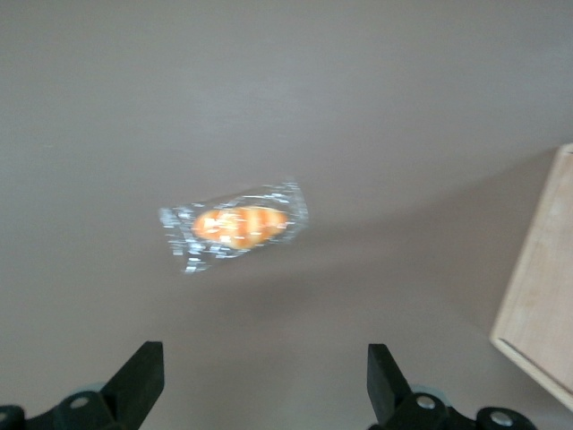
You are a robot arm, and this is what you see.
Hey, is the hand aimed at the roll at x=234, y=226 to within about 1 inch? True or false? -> False.
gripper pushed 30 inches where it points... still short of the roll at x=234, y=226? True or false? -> False.
